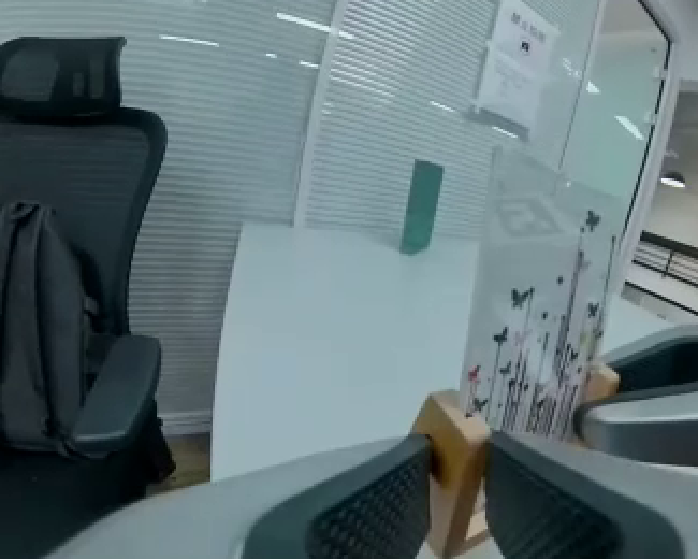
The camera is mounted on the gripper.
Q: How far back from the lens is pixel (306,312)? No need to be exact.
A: 0.49 m.
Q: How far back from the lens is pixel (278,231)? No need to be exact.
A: 0.92 m.
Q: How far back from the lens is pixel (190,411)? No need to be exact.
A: 1.12 m.
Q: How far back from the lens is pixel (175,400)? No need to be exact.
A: 1.09 m.
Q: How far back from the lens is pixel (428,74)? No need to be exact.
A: 0.92 m.
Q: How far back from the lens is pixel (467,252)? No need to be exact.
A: 1.00 m.
